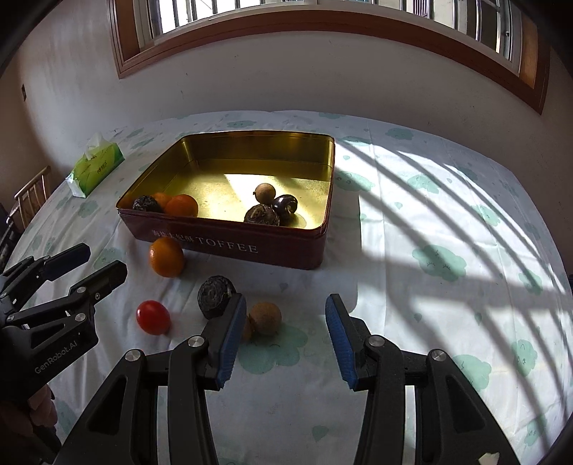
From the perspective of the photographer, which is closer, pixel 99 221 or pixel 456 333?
pixel 456 333

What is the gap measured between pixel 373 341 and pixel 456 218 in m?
0.259

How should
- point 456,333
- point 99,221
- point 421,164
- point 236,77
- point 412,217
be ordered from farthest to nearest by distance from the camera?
point 236,77 → point 421,164 → point 99,221 → point 412,217 → point 456,333

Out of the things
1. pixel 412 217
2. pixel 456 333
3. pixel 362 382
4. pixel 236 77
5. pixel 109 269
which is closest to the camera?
pixel 362 382

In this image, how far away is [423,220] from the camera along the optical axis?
22.8 cm

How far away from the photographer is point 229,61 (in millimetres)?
475

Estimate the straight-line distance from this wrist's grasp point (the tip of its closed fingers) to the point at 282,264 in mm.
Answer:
71

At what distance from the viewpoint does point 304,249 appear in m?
0.174

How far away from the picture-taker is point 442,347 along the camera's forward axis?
0.446 ft

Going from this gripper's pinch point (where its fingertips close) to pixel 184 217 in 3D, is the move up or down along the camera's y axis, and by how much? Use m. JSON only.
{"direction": "up", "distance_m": 0.058}

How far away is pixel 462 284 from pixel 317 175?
225mm

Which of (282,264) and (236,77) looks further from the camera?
(236,77)

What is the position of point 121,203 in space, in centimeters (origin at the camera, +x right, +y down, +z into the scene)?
(-19.4, -4.6, 20.6)

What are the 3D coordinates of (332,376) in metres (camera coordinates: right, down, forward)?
(0.035, 0.098, 0.136)

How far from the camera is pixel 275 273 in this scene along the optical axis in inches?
7.69

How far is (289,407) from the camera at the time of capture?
0.405ft

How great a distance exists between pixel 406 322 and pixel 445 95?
619mm

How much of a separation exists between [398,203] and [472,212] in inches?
5.36

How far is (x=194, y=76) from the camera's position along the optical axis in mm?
525

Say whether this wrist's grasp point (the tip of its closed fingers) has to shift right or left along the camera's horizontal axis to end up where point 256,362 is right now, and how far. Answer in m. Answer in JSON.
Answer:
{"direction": "left", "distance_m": 0.023}

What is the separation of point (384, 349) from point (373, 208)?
0.664ft

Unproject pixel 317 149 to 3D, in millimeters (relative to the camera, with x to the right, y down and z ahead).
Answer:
(45, -128, 282)

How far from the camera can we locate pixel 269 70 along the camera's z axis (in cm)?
48.2

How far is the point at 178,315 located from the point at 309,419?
13.7cm

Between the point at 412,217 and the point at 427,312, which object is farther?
the point at 412,217

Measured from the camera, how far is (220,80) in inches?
20.86

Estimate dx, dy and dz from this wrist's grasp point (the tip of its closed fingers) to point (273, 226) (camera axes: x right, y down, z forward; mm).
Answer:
(-10, -48, 34)
